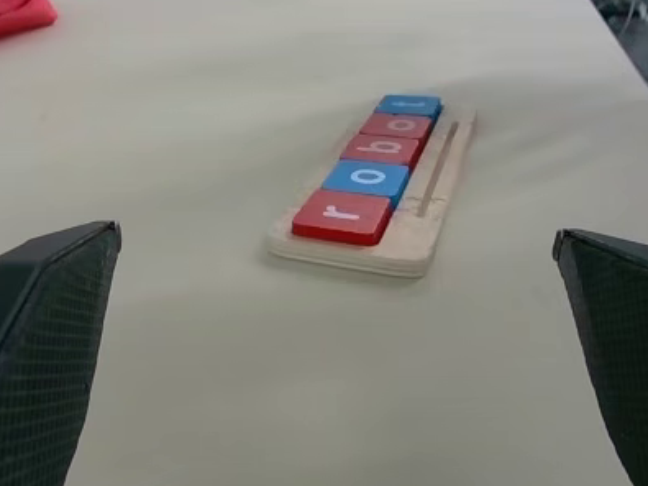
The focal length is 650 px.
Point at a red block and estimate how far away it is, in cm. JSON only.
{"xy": [338, 217], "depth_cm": 21.7}
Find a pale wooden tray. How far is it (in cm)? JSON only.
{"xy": [404, 253], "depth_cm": 20.5}
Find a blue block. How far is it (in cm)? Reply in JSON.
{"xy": [376, 179], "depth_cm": 24.1}
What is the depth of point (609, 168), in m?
0.272
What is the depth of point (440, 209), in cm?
22.8
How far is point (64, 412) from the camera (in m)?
0.077
